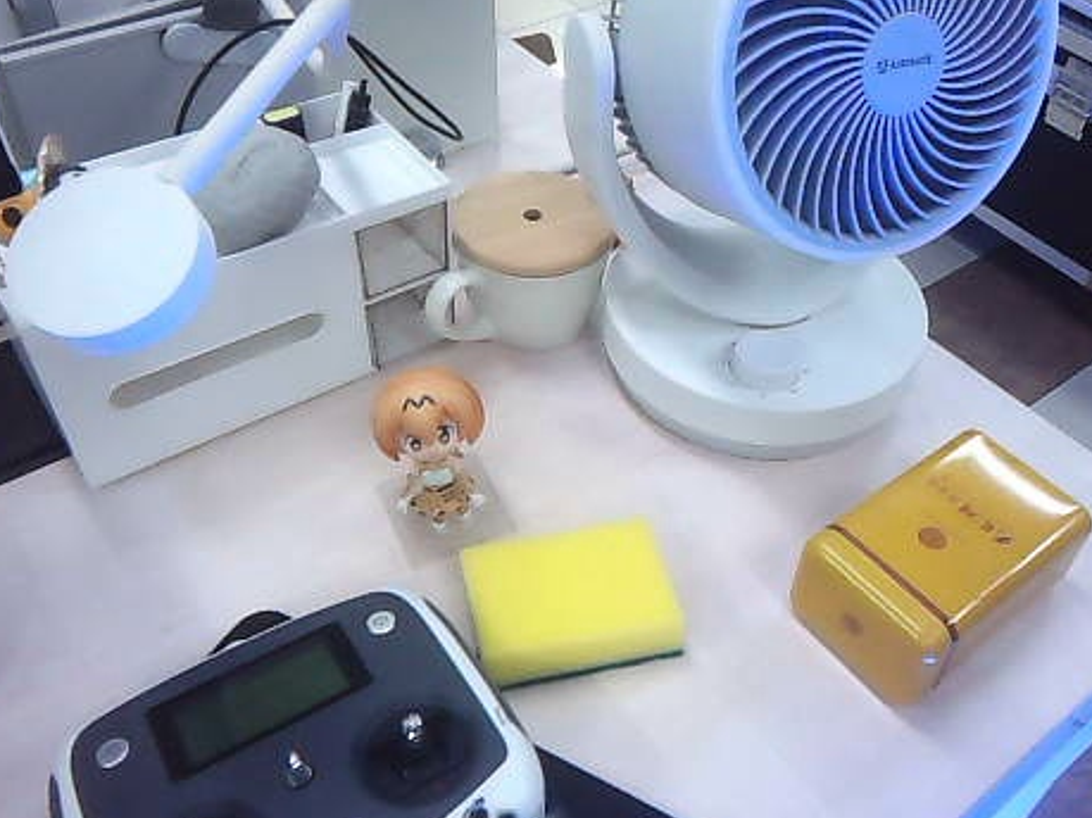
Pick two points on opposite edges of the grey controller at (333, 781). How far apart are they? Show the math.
True size ~ 19.8 cm
Edges: (53, 781), (543, 781)
Size in pixels = 543 - 53 = 490 px
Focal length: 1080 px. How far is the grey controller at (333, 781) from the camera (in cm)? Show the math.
Depth = focal length * true size / size in pixels = 1080 * 19.8 / 490 = 43.6 cm
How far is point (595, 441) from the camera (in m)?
0.655
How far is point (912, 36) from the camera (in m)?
0.496
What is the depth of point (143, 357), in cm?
56.9
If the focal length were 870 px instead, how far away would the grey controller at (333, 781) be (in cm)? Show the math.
Depth = focal length * true size / size in pixels = 870 * 19.8 / 490 = 35.2 cm
